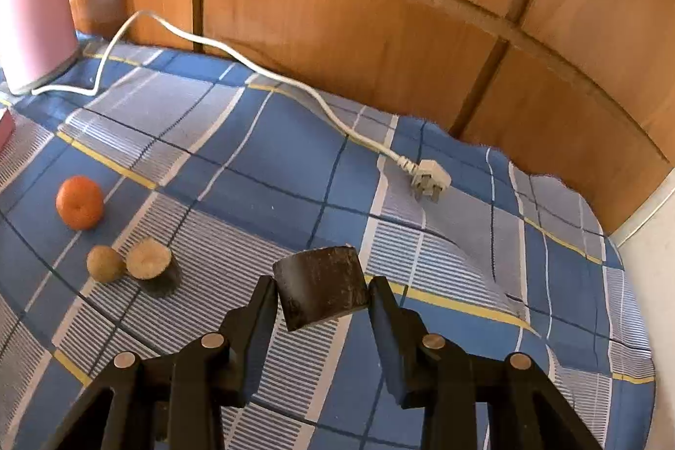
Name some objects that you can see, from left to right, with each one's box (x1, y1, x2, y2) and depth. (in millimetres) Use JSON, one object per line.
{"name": "white power cord", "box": [32, 10, 450, 201], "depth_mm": 263}
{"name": "small brown nut", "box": [86, 245, 125, 283], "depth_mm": 156}

